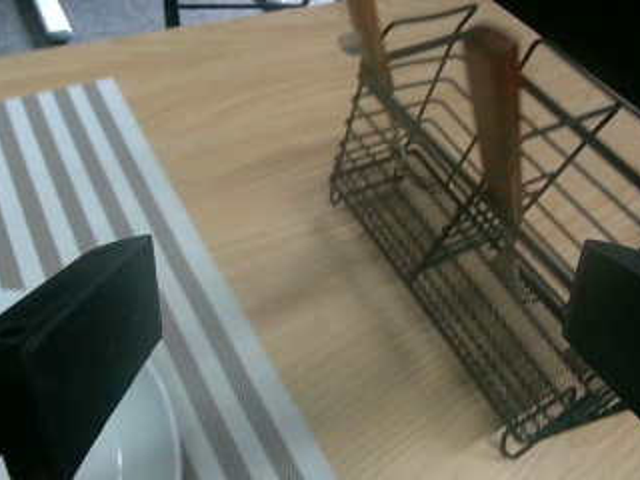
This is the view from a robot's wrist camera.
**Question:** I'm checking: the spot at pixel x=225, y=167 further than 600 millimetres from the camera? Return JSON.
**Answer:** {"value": false}

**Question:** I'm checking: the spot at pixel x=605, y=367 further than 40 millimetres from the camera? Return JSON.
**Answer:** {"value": true}

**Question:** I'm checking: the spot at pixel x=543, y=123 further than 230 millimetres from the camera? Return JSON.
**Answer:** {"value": true}

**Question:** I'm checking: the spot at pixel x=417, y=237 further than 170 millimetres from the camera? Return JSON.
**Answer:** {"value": true}

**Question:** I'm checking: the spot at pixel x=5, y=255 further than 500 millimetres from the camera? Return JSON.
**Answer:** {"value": false}

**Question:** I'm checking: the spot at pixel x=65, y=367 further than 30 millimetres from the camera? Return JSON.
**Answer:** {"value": true}

